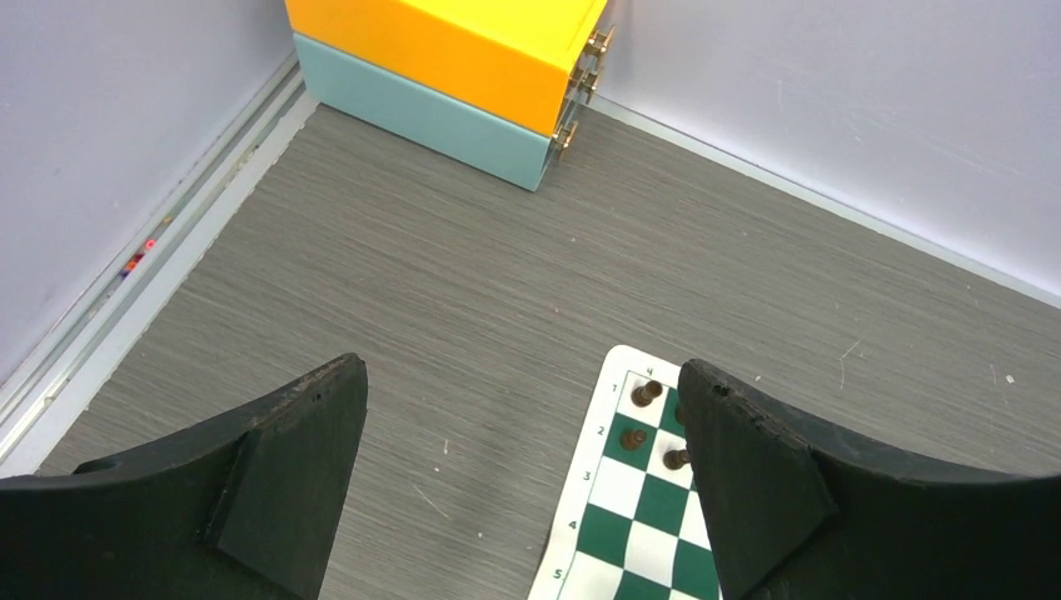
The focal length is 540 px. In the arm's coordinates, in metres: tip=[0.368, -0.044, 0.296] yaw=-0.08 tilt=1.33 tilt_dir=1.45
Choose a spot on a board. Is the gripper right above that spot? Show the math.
Board: pixel (628, 546)
Spot straight below the gripper: (457, 489)
Gap right in the picture ≈ 0.127 m
Gap up in the picture ≈ -0.037 m
Picture right, in the arm's axes = (cos(yaw), sin(yaw)) = (cos(-0.08), sin(-0.08)) = (0.997, -0.080)
Picture up, in the arm's axes = (-sin(yaw), cos(yaw)) = (0.080, 0.997)
Move = gap right * picture right + gap up * picture up = 0.127 * (0.997, -0.080) + (-0.037) * (0.080, 0.997) = (0.124, -0.047) m
New position = tip + move = (0.368, -0.044) + (0.124, -0.047) = (0.492, -0.091) m
Distance to move = sqrt(0.124^2 + (-0.047)^2) = 0.133 m
Lined up (within 0.02 m)? 0.133 >= 0.02, so no
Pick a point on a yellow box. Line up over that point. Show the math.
Yellow box: pixel (492, 50)
Spot straight below the gripper: (457, 489)
Gap right in the picture ≈ -0.001 m
Gap up in the picture ≈ 0.280 m
Picture right, in the arm's axes = (cos(yaw), sin(yaw)) = (cos(-0.08), sin(-0.08)) = (0.997, -0.080)
Picture up, in the arm's axes = (-sin(yaw), cos(yaw)) = (0.080, 0.997)
Move = gap right * picture right + gap up * picture up = -0.001 * (0.997, -0.080) + 0.280 * (0.080, 0.997) = (0.021, 0.279) m
New position = tip + move = (0.368, -0.044) + (0.021, 0.279) = (0.389, 0.235) m
Distance to move = sqrt(0.021^2 + 0.279^2) = 0.280 m
Already lined up (within 0.02 m)? 0.280 >= 0.02, so no
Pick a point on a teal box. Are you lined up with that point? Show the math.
Teal box: pixel (363, 90)
Spot straight below the gripper: (457, 489)
Gap right in the picture ≈ -0.103 m
Gap up in the picture ≈ 0.319 m
Picture right, in the arm's axes = (cos(yaw), sin(yaw)) = (cos(-0.08), sin(-0.08)) = (0.997, -0.080)
Picture up, in the arm's axes = (-sin(yaw), cos(yaw)) = (0.080, 0.997)
Move = gap right * picture right + gap up * picture up = -0.103 * (0.997, -0.080) + 0.319 * (0.080, 0.997) = (-0.077, 0.326) m
New position = tip + move = (0.368, -0.044) + (-0.077, 0.326) = (0.291, 0.282) m
Distance to move = sqrt((-0.077)^2 + 0.326^2) = 0.335 m
Lined up (within 0.02 m)? 0.335 >= 0.02, so no
